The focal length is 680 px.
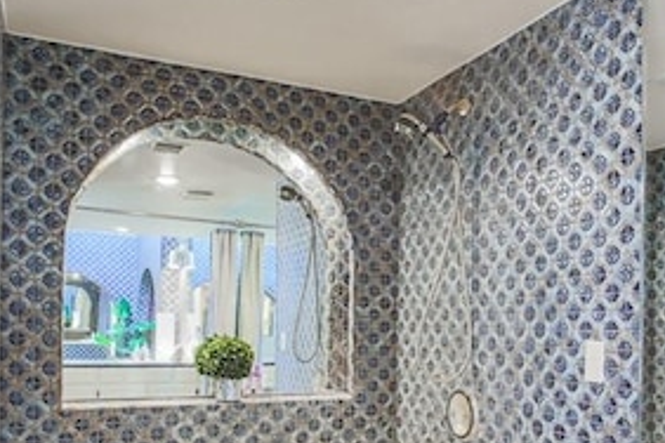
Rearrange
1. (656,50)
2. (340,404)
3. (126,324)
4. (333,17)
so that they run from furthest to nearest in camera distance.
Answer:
(126,324), (340,404), (333,17), (656,50)

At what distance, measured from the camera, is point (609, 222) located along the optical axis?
2.03 m

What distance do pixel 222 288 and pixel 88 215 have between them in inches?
43.8

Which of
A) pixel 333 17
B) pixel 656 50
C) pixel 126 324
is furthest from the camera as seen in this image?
pixel 126 324

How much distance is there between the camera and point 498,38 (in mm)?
2639

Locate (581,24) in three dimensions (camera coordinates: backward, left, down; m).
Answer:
(-2.26, -0.82, -0.63)

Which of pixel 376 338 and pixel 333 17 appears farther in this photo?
pixel 376 338

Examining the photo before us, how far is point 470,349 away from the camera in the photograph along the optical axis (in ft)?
8.76

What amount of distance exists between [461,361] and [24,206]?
1.81m

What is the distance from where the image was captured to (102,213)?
5440mm

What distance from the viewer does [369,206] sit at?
330 cm

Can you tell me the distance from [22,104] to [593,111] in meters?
2.11

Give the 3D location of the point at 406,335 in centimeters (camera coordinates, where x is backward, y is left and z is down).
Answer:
(-318, -36, 55)

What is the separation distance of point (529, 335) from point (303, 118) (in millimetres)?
1489

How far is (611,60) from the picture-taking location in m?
2.11

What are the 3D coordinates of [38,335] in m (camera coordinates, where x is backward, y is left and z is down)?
(-2.75, 1.12, 0.46)

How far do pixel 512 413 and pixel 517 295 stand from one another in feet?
1.42

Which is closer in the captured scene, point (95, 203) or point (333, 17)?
point (333, 17)

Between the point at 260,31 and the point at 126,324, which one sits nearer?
the point at 260,31

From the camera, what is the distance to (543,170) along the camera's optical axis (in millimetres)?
2362

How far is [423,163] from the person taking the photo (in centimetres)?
317

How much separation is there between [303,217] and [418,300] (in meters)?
1.50

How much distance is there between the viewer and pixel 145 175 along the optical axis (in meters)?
4.71
